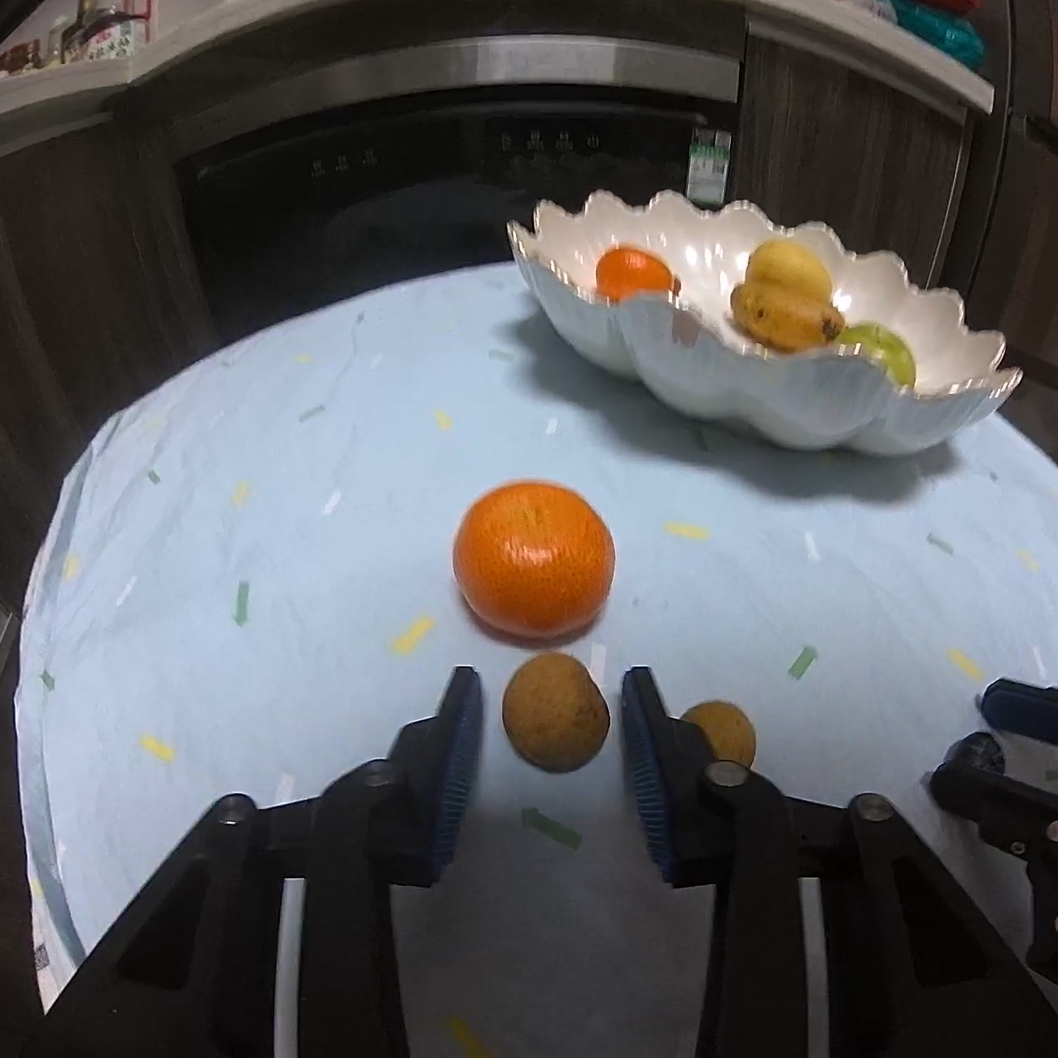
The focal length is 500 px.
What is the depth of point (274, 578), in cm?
15.3
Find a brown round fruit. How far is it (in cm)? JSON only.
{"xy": [554, 706], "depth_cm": 10.8}
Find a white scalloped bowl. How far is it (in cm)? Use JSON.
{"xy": [816, 398], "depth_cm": 14.5}
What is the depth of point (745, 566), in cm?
16.2
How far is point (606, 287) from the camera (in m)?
0.26
